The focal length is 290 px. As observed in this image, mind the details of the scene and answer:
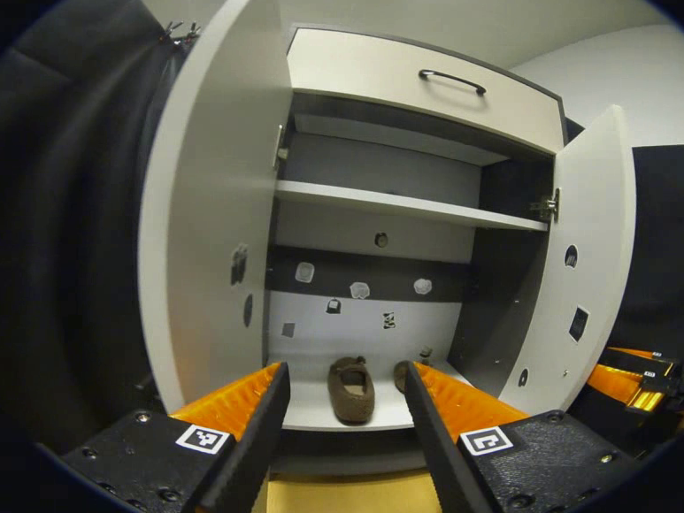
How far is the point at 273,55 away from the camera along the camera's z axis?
177mm

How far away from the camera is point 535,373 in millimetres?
377

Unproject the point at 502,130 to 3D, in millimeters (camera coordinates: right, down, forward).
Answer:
(254, -224, 355)

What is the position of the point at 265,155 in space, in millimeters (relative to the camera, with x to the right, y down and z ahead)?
(-76, -112, 254)

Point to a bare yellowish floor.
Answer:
(351, 511)

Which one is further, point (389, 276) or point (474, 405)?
point (389, 276)

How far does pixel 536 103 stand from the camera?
35.4 cm

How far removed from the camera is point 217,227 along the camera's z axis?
15.5 cm

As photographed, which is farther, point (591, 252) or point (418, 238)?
point (418, 238)

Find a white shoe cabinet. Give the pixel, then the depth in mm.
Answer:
(404, 82), 330 mm

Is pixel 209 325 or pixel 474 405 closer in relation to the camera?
pixel 474 405

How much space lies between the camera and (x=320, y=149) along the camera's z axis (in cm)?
57.8

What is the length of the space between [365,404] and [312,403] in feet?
0.398

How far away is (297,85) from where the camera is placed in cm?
31.7

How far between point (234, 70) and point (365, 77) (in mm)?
285

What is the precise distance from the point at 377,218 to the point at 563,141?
0.446 m

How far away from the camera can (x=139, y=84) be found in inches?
17.19

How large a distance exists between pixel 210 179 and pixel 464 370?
0.716 meters

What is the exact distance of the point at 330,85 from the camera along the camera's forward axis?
12.68 inches
